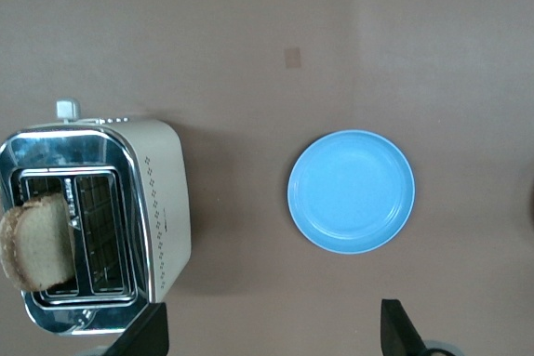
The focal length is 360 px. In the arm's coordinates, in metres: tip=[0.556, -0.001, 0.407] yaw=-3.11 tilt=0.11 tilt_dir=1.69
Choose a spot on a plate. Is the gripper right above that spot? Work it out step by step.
Plate: at (351, 182)
Spot straight below the gripper: (290, 160)
Offset right in the image ≈ 0.096 m
Offset up in the image ≈ -0.037 m
Image right, in the arm's axes = (cos(yaw), sin(yaw)) = (cos(-3.11), sin(-3.11)) = (-1.000, -0.032)
Image up, in the arm's axes = (-sin(yaw), cos(yaw)) = (0.032, -1.000)
Move = offset right × image right + offset up × image up = 0.096 × (-1.000, -0.032) + (-0.037) × (0.032, -1.000) = (-0.097, 0.034) m
Target = tip + move = (0.556, -0.001) + (-0.097, 0.034) = (0.459, 0.033) m
Length of the move = √((-0.097)² + 0.034²) = 0.103 m
Lined up (within 0.02 m)? 0.103 ≥ 0.02, so no
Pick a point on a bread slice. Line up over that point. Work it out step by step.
Bread slice: at (34, 248)
Spot straight below the gripper: (290, 160)
Offset right in the image ≈ -0.265 m
Offset up in the image ≈ -0.054 m
Image right, in the arm's axes = (cos(yaw), sin(yaw)) = (cos(-3.11), sin(-3.11)) = (-1.000, -0.032)
Image up, in the arm's axes = (-sin(yaw), cos(yaw)) = (0.032, -1.000)
Move = offset right × image right + offset up × image up = -0.265 × (-1.000, -0.032) + (-0.054) × (0.032, -1.000) = (0.263, 0.062) m
Target = tip + move = (0.556, -0.001) + (0.263, 0.062) = (0.819, 0.061) m
Length of the move = √(0.263² + 0.062²) = 0.270 m
Lined up to begin with (within 0.02 m)? 0.270 ≥ 0.02, so no
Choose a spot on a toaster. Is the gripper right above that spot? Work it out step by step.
Toaster: at (115, 168)
Spot straight below the gripper: (290, 160)
Offset right in the image ≈ -0.184 m
Offset up in the image ≈ 0.025 m, after correcting for the viewing angle (in raw pixels, the point is below the landing spot)
Image right, in the arm's axes = (cos(yaw), sin(yaw)) = (cos(-3.11), sin(-3.11)) = (-1.000, -0.032)
Image up, in the arm's axes = (-sin(yaw), cos(yaw)) = (0.032, -1.000)
Move = offset right × image right + offset up × image up = -0.184 × (-1.000, -0.032) + 0.025 × (0.032, -1.000) = (0.185, -0.019) m
Target = tip + move = (0.556, -0.001) + (0.185, -0.019) = (0.741, -0.020) m
Length of the move = √(0.185² + (-0.019)²) = 0.186 m
Lined up (within 0.02 m)? 0.186 ≥ 0.02, so no
